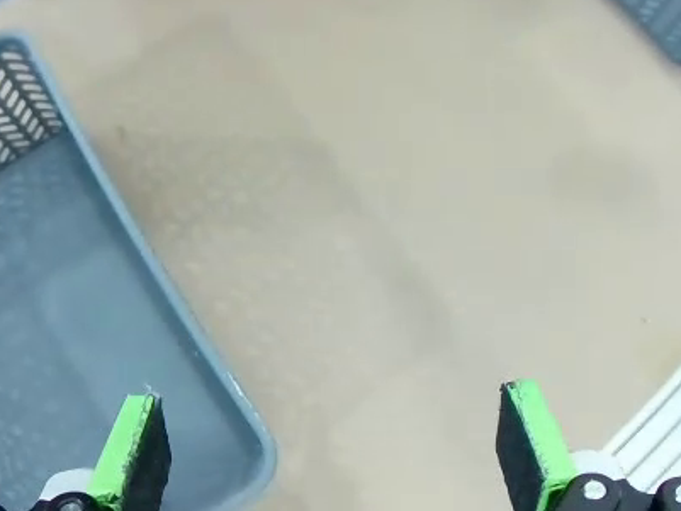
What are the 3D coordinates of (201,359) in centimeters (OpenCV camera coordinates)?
(-9.3, 7.1, 40.6)

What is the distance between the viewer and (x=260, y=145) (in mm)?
442

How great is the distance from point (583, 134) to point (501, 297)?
5.92 inches

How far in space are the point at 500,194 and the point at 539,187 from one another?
0.033m

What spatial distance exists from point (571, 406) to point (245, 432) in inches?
9.00

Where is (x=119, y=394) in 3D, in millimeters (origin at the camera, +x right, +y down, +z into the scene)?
(-149, 98, 397)

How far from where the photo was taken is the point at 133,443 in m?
0.111

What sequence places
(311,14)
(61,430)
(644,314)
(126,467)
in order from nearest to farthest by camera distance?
(126,467)
(61,430)
(644,314)
(311,14)

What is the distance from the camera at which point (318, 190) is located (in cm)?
43.7

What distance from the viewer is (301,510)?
1.282ft

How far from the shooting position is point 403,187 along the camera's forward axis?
0.442 m

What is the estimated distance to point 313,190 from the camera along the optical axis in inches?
17.21

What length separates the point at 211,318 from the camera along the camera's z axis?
0.415 meters

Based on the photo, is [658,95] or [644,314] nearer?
[644,314]

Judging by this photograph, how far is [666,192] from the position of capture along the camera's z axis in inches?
17.90

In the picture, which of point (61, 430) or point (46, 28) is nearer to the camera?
point (61, 430)

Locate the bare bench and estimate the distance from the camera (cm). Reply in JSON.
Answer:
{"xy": [406, 163], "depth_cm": 44.6}

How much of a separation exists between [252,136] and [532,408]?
1.181 feet
